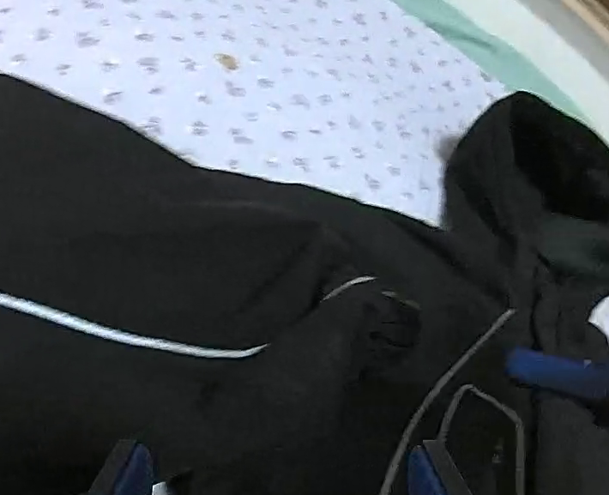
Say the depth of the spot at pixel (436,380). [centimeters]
Approx. 32.9 centimeters
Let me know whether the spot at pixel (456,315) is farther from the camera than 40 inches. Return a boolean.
False
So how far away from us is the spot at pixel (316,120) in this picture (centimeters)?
Approx. 45.0 centimeters
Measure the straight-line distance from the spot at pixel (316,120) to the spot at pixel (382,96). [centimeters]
Approx. 12.4 centimeters
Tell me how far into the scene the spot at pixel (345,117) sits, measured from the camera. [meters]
Approx. 0.476 meters
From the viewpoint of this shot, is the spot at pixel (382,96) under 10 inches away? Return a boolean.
False
